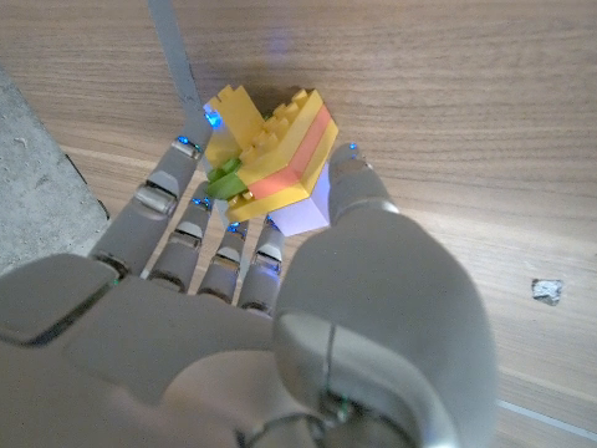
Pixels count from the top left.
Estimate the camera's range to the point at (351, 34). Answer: 147 mm
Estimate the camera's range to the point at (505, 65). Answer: 141 mm
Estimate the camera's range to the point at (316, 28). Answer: 149 mm
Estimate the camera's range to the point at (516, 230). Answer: 197 mm
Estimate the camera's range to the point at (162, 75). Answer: 193 mm
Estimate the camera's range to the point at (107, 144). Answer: 267 mm
